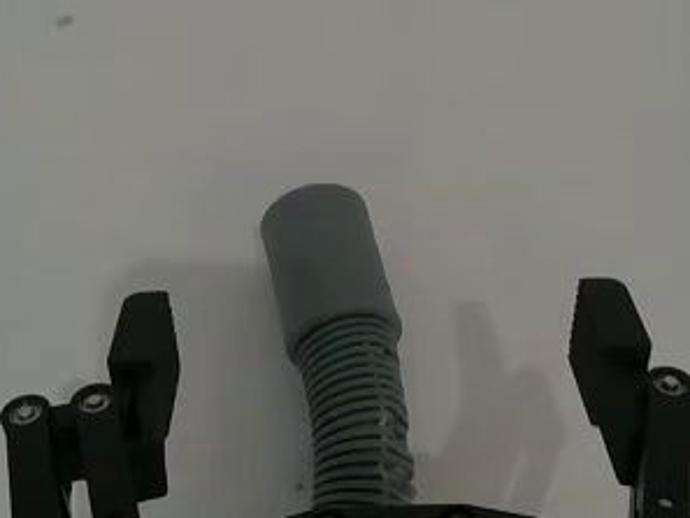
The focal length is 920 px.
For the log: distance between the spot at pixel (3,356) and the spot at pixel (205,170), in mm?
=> About 79 mm apart.
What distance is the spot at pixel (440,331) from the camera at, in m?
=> Around 0.251 m.
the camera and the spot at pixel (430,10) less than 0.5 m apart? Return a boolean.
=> true
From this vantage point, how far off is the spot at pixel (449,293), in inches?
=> Depth: 10.1 in.
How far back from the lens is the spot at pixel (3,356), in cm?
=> 23.7 cm, roughly.
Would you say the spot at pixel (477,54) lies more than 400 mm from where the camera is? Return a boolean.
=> false
